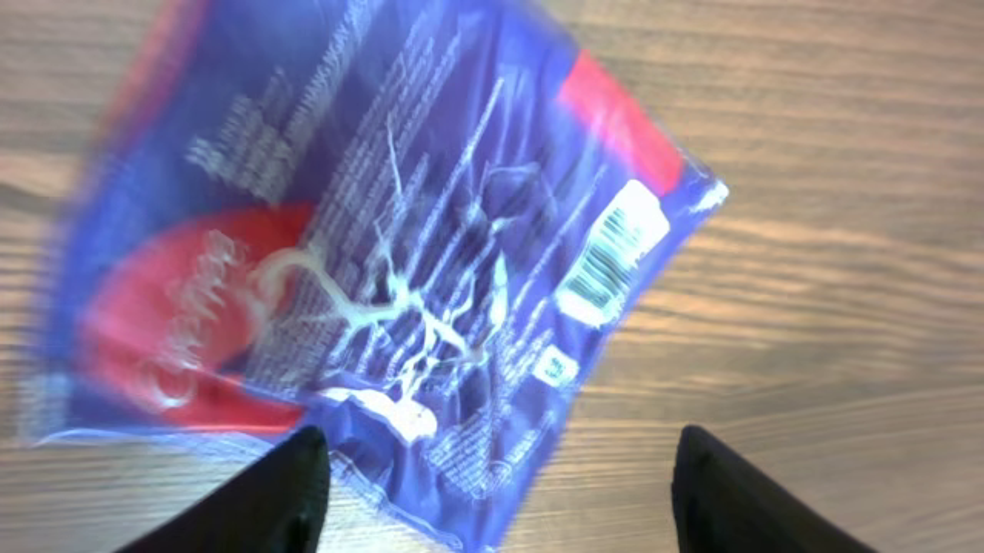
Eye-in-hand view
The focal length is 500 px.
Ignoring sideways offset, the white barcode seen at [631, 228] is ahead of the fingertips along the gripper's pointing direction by 10 cm.
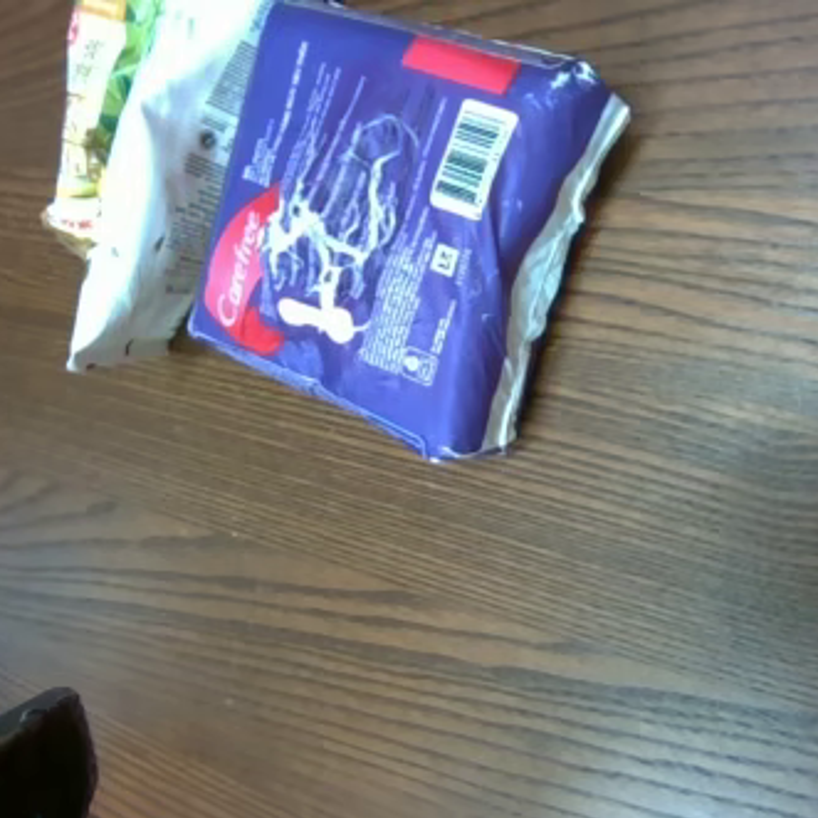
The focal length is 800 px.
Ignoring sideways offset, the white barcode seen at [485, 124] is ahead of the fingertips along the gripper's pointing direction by 18 cm.
